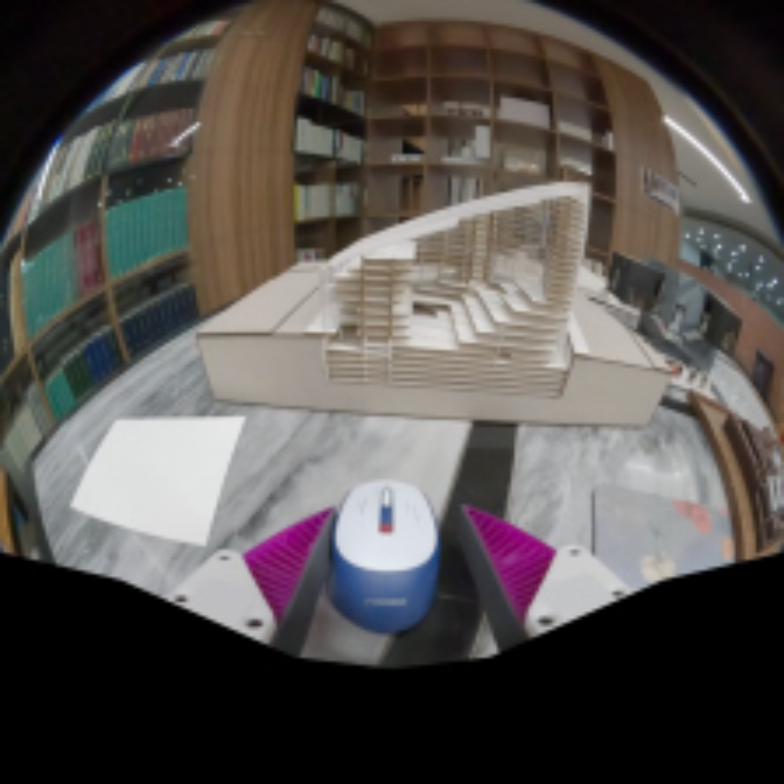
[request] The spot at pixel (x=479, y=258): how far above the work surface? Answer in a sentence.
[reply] Measured up from the work surface, the spot at pixel (x=479, y=258) is at 14.3 centimetres.
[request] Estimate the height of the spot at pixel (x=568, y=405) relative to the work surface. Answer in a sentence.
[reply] Measured up from the work surface, the spot at pixel (x=568, y=405) is at 2.8 centimetres.
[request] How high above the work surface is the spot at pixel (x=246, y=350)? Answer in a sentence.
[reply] Relative to the work surface, the height of the spot at pixel (x=246, y=350) is 6.8 centimetres.
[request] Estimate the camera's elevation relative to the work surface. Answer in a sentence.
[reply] The camera is 19.9 centimetres above the work surface.
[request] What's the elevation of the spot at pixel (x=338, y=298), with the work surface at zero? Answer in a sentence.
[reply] Measured up from the work surface, the spot at pixel (x=338, y=298) is at 11.7 centimetres.
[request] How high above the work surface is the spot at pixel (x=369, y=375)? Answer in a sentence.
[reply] Relative to the work surface, the height of the spot at pixel (x=369, y=375) is 4.7 centimetres.
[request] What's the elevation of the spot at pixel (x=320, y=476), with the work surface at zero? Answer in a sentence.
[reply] Measured up from the work surface, the spot at pixel (x=320, y=476) is at 0.0 centimetres.
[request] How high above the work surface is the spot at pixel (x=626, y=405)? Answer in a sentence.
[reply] The spot at pixel (x=626, y=405) is 3.3 centimetres above the work surface.
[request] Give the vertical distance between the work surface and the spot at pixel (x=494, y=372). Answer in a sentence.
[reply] Relative to the work surface, the height of the spot at pixel (x=494, y=372) is 6.0 centimetres.
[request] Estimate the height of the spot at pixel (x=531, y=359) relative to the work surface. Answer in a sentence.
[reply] Measured up from the work surface, the spot at pixel (x=531, y=359) is at 7.5 centimetres.
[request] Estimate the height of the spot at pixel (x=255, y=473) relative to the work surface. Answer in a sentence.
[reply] The spot at pixel (x=255, y=473) is 0.0 centimetres above the work surface.
